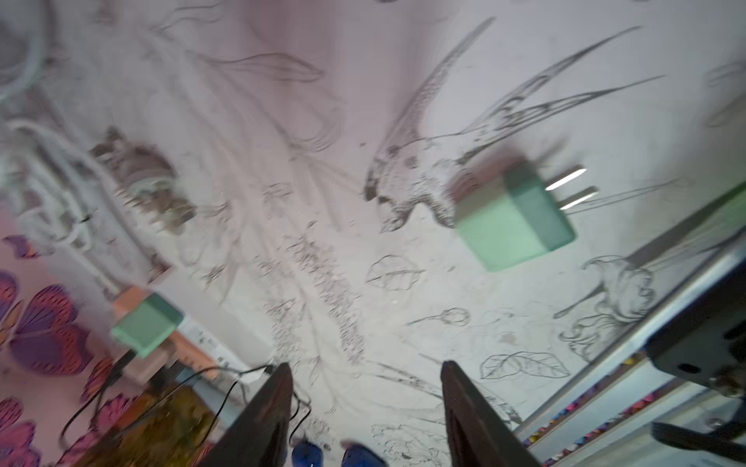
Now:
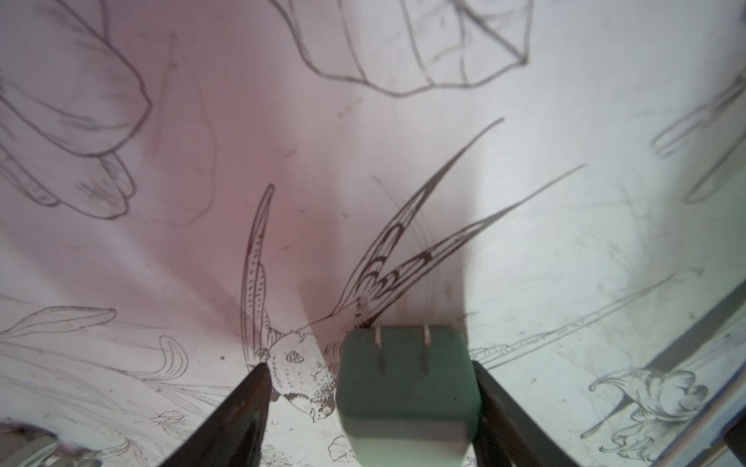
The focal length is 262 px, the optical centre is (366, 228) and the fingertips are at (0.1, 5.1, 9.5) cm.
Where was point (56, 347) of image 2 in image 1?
[254, 90]
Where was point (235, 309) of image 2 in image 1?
[404, 104]
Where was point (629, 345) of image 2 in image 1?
[624, 232]
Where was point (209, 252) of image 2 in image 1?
[421, 50]
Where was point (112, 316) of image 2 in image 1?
[317, 78]
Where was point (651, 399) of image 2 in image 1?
[616, 292]
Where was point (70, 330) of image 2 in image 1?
[278, 78]
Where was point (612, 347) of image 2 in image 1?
[613, 231]
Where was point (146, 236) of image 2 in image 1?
[392, 22]
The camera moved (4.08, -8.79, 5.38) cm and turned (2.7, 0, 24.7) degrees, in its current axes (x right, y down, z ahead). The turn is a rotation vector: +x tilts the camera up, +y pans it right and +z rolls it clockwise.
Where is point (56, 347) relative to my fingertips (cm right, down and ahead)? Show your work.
Match in image 1: (254, 90)
Lens distortion: small, but non-square pixels can throw off triangulation
Depth by eye ≈ 11.8 cm
Right of the camera ≈ -14.0 cm
Down from the camera ≈ 5.0 cm
Offset = (right, down, depth) − fingertips = (-14.0, 5.0, 11.8) − (0.1, 5.1, 9.5) = (-14.1, -0.1, 2.3) cm
Between the fingers? no
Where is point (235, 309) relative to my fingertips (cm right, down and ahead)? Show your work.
Match in image 1: (404, 104)
Lens distortion: small, but non-square pixels can throw off triangulation
Depth by eye ≈ 9.5 cm
Right of the camera ≈ -4.7 cm
Down from the camera ≈ 2.7 cm
Offset = (right, down, depth) − fingertips = (-4.7, 2.7, 9.5) − (0.1, 5.1, 9.5) = (-4.8, -2.4, 0.0) cm
Between the fingers? no
